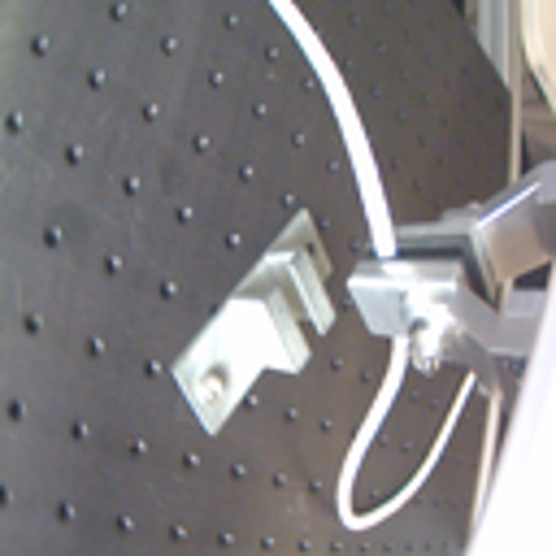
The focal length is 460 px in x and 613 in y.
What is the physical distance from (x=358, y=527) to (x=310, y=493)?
0.045 meters

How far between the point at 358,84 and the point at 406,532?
0.217 metres

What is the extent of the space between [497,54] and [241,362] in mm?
409

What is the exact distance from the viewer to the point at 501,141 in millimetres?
373

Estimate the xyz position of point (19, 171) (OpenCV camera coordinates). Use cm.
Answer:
(-9.3, -2.9, 14.8)

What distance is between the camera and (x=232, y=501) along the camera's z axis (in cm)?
20.0

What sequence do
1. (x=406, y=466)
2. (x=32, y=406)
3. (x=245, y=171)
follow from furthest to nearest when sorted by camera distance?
(x=406, y=466)
(x=245, y=171)
(x=32, y=406)

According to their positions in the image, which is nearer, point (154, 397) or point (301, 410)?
point (154, 397)

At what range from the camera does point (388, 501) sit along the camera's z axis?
269 mm

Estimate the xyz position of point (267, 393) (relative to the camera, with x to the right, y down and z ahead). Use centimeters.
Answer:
(-0.3, 4.1, 21.3)

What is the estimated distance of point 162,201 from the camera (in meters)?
0.183

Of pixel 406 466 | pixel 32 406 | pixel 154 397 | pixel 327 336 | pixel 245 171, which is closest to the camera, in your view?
pixel 32 406

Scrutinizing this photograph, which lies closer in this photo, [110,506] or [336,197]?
[110,506]

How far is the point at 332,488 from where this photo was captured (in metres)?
0.238

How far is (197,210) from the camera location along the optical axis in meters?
0.192

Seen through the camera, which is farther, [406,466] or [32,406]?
[406,466]

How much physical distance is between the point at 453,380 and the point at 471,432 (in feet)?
0.153

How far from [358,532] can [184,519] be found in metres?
0.115

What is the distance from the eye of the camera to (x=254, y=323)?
19.0 cm

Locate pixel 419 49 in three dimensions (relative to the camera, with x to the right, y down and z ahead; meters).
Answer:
(0.102, -0.120, 0.296)

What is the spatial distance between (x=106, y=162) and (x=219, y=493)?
0.385 feet

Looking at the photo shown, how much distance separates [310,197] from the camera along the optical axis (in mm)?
231

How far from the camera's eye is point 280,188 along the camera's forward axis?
219 mm
